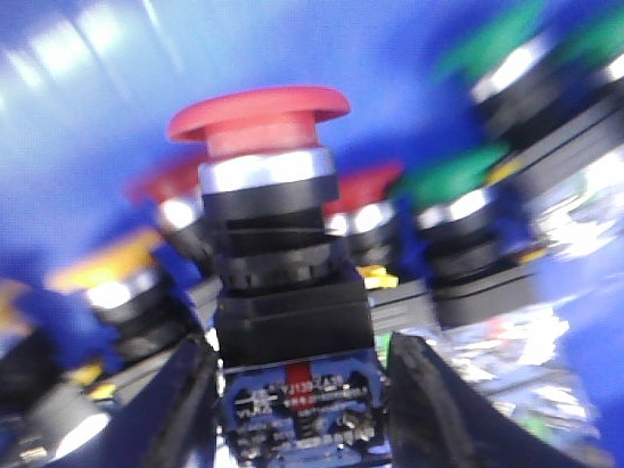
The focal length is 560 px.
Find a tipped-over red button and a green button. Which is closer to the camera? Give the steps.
Tipped-over red button: pixel (272, 118), depth: about 11.0 cm
Green button: pixel (483, 51), depth: about 18.8 cm
Compare the depths: 11.0 < 18.8
Closer to the camera: tipped-over red button
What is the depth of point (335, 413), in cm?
11.5
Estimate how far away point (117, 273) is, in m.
0.193
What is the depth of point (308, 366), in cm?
11.3
